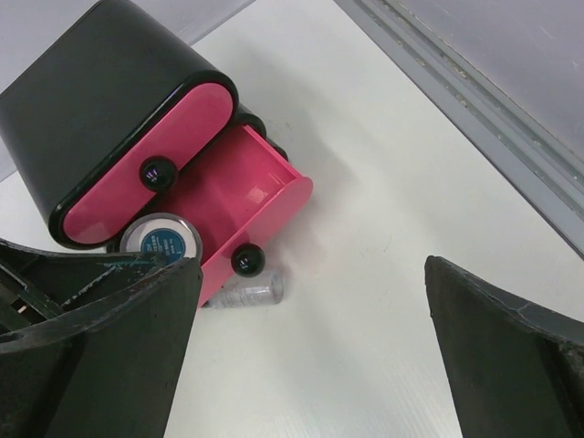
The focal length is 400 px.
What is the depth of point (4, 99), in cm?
38.3
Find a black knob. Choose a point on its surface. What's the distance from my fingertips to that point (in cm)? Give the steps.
Where the fingertips would meet: at (309, 264), depth ≈ 15.0 cm
Black knob: at (246, 260), depth ≈ 33.6 cm
Ahead = object depth − fingertip depth = 33.6 − 15.0 = 18.6 cm
Right of the fingertips ≈ -5.5 cm
Down from the fingertips ≈ 1.7 cm
Total distance = √(ahead² + right² + down²) = √(18.6² + (-5.5)² + 1.7²) = 19.5 cm
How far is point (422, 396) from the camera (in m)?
0.337
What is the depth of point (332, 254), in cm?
41.2
